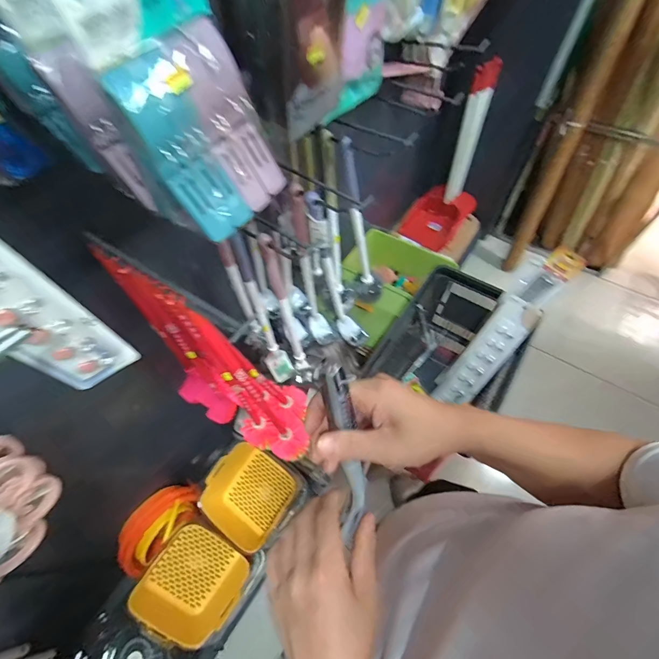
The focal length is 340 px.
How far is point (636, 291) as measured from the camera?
6.275ft

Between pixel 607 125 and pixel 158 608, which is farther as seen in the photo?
pixel 607 125

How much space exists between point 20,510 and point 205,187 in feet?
2.007

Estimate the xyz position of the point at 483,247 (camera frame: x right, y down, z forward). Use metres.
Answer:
(0.948, -0.506, 2.074)

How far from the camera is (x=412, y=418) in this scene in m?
0.290

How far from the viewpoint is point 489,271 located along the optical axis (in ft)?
6.801

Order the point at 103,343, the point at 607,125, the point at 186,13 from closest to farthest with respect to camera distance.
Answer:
the point at 186,13 < the point at 103,343 < the point at 607,125

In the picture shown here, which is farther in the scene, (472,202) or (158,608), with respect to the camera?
(472,202)

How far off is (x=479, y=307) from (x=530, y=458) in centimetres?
81.0

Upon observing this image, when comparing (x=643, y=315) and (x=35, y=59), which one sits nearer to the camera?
(x=35, y=59)

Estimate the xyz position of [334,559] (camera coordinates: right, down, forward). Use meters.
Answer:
(0.004, 0.195, 0.286)

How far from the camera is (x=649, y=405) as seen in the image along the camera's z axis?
1.548 meters

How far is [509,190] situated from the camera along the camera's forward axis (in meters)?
1.852

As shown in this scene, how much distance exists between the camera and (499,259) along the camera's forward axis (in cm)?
212.4

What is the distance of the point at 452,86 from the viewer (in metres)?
1.158

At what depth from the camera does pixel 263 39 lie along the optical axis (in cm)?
31.4

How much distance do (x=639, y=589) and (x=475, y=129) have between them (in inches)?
66.86

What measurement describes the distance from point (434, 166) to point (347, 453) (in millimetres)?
1646

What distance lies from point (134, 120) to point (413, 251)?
1.441 meters

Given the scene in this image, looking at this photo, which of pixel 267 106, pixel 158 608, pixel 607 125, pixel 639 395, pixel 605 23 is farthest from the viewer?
pixel 639 395

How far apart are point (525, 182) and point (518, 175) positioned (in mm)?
73

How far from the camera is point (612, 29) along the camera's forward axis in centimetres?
122.9

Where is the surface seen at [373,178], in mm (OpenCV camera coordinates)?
(213, -733, 1632)
